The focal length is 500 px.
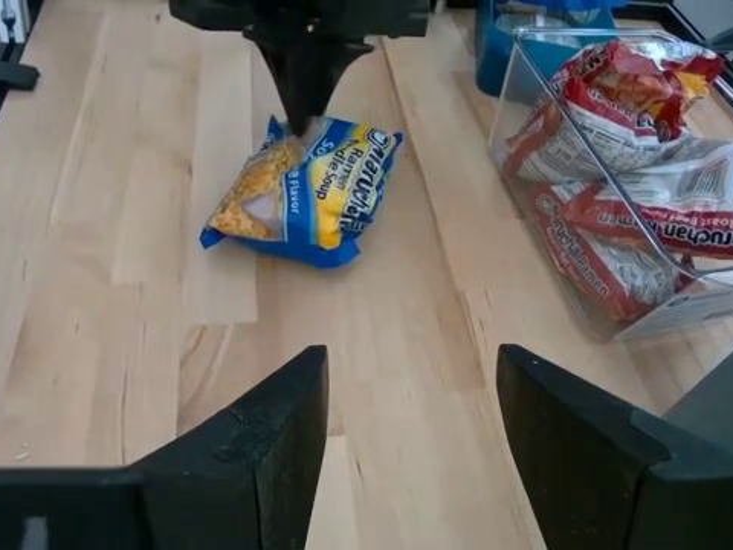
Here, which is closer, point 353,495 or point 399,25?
point 353,495

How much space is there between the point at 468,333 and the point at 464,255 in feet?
0.22

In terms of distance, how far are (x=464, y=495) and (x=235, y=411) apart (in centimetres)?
23.8

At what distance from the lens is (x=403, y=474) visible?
275mm

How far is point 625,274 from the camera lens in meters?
0.32

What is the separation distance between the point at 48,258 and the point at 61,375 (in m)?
0.09

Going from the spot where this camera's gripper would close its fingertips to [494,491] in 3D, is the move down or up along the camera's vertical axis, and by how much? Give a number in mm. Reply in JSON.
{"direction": "down", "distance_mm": 103}

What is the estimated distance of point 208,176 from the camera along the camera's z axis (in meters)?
0.38

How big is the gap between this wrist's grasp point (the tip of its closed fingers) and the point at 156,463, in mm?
63

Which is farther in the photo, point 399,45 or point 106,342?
point 399,45

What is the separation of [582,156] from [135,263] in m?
0.32

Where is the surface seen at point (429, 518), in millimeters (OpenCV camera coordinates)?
(34, 131, 264)

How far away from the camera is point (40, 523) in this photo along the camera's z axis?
35 mm

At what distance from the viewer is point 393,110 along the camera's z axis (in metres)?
0.46

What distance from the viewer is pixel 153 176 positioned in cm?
37.6

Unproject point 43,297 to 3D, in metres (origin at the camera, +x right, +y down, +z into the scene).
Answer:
(-0.200, 0.014, 0.307)

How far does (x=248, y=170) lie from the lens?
330 mm

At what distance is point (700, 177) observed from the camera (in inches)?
12.36

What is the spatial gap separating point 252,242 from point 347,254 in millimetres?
63

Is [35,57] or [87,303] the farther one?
[35,57]

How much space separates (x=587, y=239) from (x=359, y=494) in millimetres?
228

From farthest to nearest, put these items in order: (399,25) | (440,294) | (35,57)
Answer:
(35,57)
(440,294)
(399,25)

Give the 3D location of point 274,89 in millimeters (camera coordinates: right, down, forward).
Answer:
(-85, -172, 459)

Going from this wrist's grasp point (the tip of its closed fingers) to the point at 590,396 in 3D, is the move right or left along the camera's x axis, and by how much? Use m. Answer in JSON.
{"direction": "right", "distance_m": 0.024}

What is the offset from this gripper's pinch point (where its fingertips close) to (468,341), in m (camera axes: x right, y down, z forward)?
(0.056, 0.025, 0.221)

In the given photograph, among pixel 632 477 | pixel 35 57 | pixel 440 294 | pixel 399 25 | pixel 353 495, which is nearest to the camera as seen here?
pixel 632 477

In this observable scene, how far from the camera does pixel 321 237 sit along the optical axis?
314 millimetres
